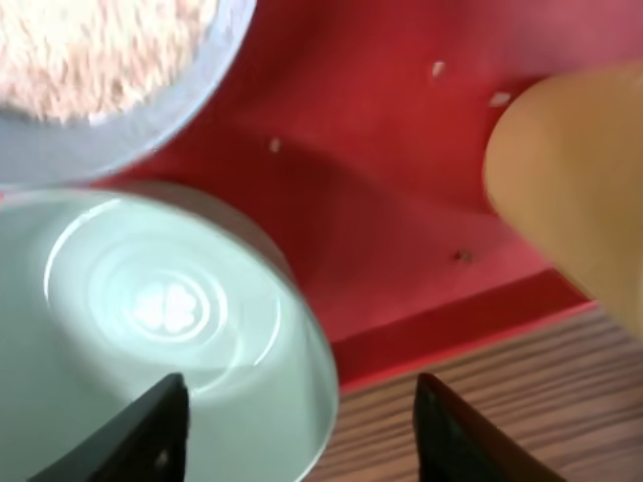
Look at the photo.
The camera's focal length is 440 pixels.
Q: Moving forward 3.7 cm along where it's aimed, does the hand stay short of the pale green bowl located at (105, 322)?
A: yes
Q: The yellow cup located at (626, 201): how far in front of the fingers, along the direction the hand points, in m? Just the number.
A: 0.009
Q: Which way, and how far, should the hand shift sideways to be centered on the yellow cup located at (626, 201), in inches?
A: 2.5 right
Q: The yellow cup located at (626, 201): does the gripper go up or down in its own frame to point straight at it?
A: up
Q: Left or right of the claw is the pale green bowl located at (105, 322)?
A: left
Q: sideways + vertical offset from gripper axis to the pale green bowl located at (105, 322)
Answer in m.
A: 0.075 left, then 0.027 down
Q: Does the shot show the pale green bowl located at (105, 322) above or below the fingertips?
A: above
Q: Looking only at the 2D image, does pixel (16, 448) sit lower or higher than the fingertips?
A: lower
